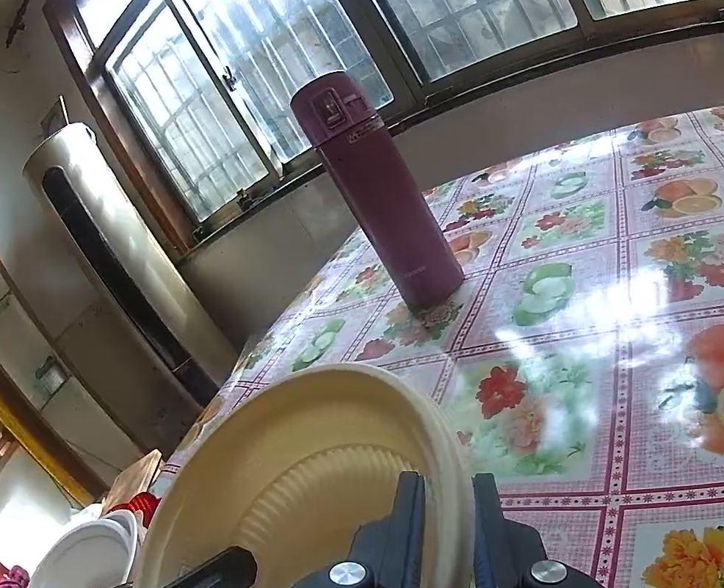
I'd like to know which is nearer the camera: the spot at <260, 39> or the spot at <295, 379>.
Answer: spot at <295, 379>
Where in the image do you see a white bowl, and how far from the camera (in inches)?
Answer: <78, 561>, 10 in
